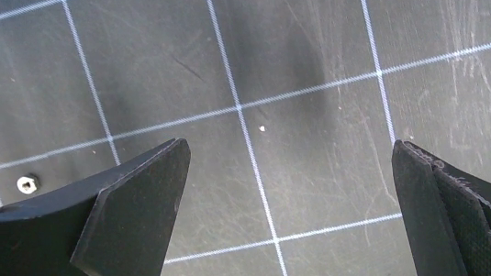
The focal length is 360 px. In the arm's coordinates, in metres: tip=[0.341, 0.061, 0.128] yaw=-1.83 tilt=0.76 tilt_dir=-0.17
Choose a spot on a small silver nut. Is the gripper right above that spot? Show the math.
Small silver nut: at (27, 184)
Where the gripper would land: (304, 113)
Error right in the picture ≈ -0.221 m
Error up in the picture ≈ -0.061 m
Picture right, in the arm's axes = (cos(yaw), sin(yaw)) = (cos(-1.83), sin(-1.83)) = (-0.256, -0.967)
Picture up, in the arm's axes = (-sin(yaw), cos(yaw)) = (0.967, -0.256)
Move = error right × picture right + error up × picture up = -0.221 × (-0.256, -0.967) + (-0.061) × (0.967, -0.256) = (-0.002, 0.229) m
Goal = tip + move = (0.341, 0.061) + (-0.002, 0.229) = (0.339, 0.290) m
Length of the move = √((-0.002)² + 0.229²) = 0.229 m
Lined up (within 0.02 m)? 0.229 ≥ 0.02, so no
